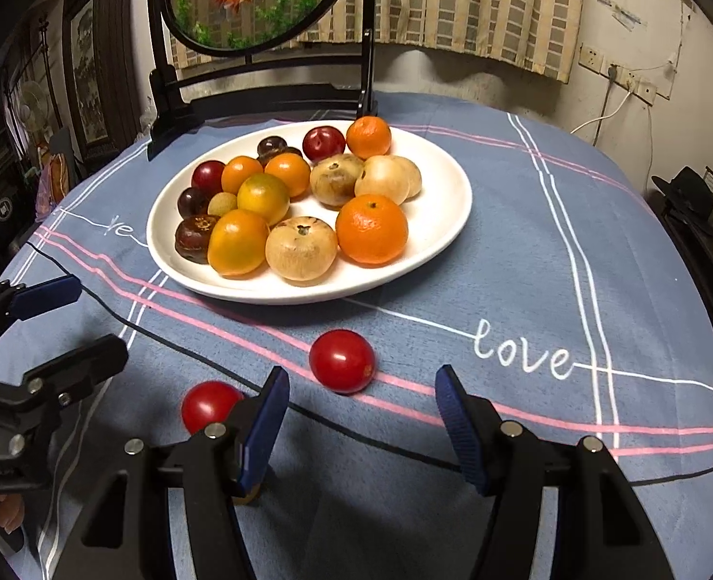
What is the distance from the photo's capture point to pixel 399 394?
0.444ft

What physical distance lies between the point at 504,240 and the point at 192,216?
0.745 feet

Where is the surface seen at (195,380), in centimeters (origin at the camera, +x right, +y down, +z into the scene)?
(-8.9, 4.9, 14.0)

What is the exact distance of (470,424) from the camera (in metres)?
0.08

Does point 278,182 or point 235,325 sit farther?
point 278,182

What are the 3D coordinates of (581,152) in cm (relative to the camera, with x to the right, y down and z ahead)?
(33.8, -21.1, 31.4)

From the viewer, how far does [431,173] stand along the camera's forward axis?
0.24m

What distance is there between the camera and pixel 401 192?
0.19m

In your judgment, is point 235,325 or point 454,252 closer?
point 235,325

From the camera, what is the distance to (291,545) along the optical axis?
0.09 m

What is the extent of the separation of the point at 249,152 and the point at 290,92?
146 mm

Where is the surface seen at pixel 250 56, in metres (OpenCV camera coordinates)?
(-0.149, -0.326, 0.296)

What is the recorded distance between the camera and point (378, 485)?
0.353 feet

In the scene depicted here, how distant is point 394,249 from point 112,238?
0.25 m

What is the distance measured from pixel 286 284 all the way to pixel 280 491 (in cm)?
11.3

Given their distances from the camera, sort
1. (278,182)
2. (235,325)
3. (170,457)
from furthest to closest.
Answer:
(278,182) > (235,325) > (170,457)

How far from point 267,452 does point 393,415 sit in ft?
0.22

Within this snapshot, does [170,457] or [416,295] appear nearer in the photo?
[170,457]

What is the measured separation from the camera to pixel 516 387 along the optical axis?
5.20 inches

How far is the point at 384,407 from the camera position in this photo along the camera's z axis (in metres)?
0.13

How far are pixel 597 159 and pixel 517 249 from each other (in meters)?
0.33

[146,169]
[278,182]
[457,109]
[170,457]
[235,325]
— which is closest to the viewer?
[170,457]

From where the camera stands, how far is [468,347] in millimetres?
148
